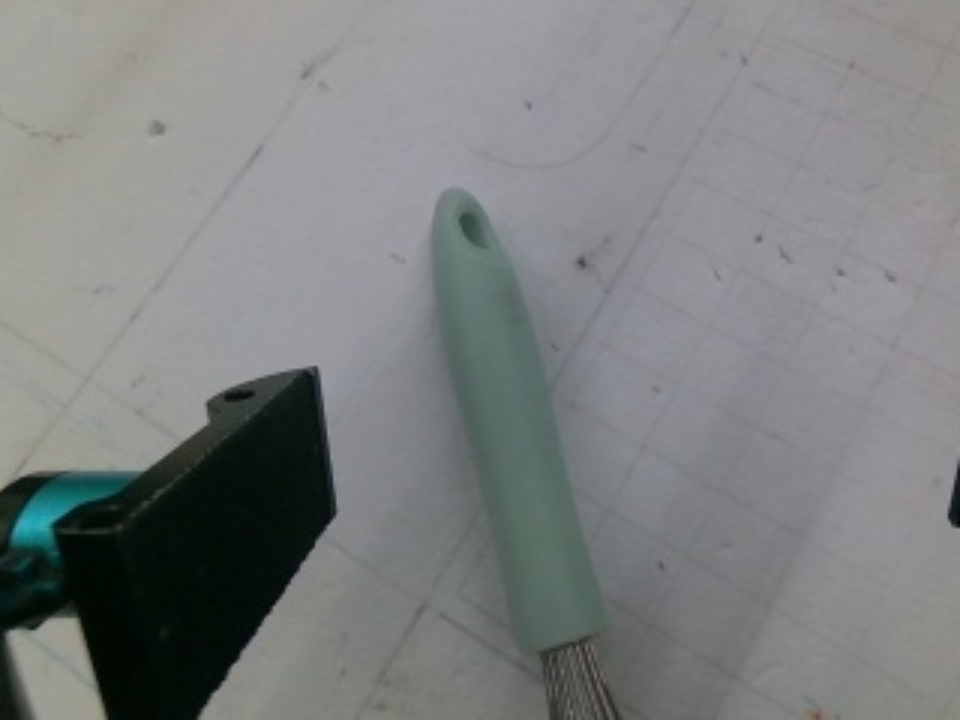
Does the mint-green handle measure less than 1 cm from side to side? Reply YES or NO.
NO.

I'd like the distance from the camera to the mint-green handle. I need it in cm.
Approximately 17.1 cm.

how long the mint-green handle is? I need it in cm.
Approximately 12.5 cm.

